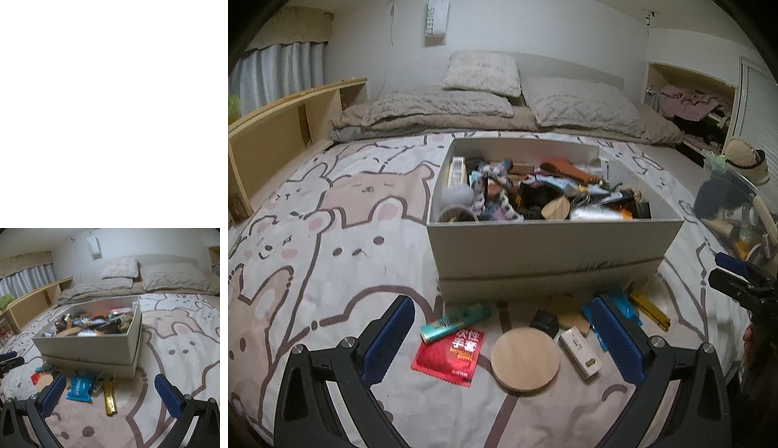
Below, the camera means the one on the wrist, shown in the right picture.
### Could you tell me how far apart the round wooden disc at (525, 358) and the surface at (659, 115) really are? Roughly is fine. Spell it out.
Sixty-two inches

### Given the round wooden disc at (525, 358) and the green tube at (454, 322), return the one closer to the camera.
The round wooden disc

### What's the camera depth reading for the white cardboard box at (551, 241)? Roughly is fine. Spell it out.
Seven inches

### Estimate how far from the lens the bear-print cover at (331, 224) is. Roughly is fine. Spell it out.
Thirteen inches

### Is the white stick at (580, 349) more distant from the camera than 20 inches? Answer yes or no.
No

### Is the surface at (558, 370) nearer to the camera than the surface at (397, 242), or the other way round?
The surface at (558, 370)

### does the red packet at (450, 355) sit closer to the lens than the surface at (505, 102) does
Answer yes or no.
Yes

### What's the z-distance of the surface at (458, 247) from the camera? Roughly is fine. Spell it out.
Seven inches

